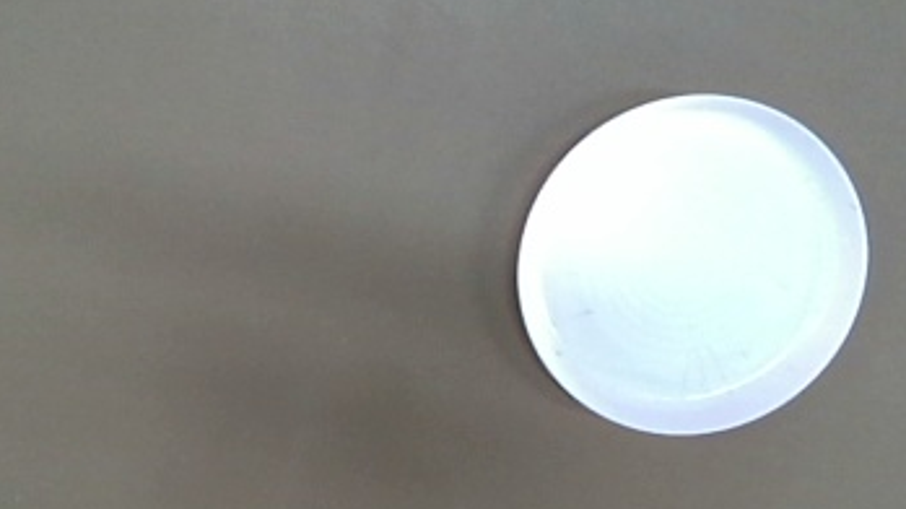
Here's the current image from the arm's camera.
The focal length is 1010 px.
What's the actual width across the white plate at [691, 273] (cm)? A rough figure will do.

I'd put it at 19cm.

